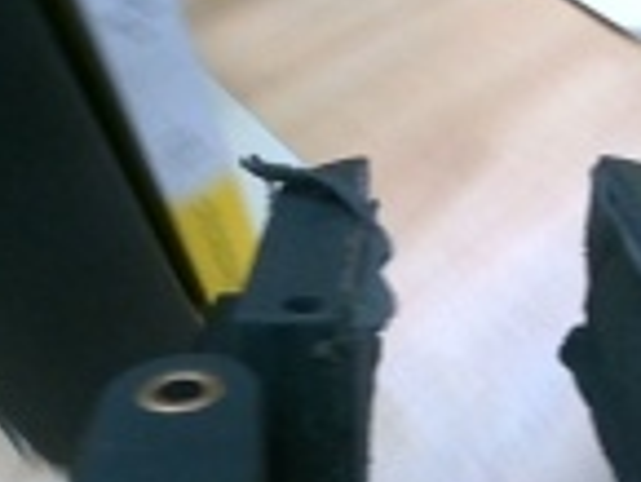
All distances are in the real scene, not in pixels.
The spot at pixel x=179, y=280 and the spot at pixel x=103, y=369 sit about 2.1cm from each other.
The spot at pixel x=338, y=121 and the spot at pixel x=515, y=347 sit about 8.1cm from each other.
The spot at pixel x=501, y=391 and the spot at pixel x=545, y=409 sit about 0.9cm from each other.
